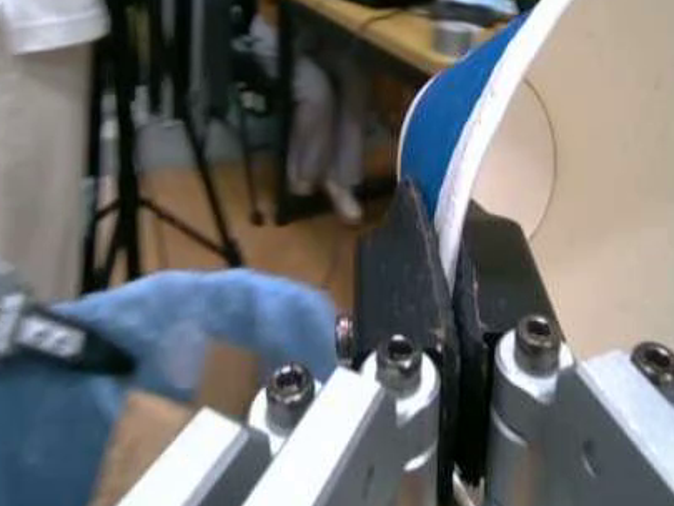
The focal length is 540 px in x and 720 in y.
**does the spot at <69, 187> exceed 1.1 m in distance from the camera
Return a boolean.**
False

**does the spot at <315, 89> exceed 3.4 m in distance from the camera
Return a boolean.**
False

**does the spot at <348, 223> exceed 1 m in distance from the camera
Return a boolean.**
True

